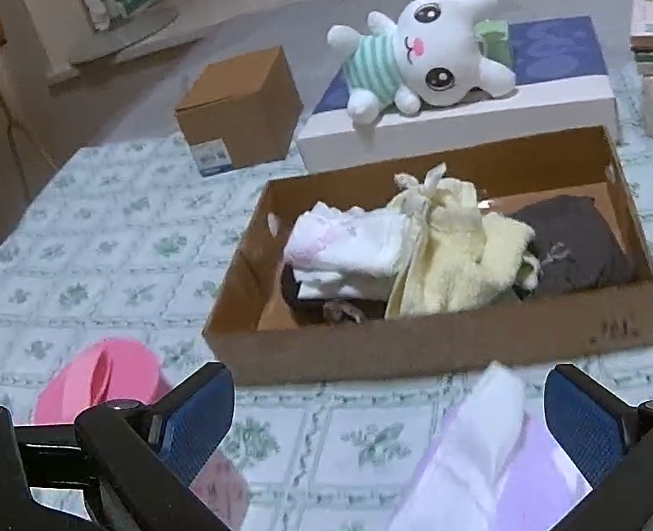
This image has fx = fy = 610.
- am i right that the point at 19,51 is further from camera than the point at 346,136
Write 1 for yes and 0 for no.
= 1
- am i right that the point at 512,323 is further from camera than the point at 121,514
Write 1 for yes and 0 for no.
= 1
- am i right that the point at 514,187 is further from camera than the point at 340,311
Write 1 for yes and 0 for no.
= 1
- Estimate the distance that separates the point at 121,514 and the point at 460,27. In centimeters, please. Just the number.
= 62.3
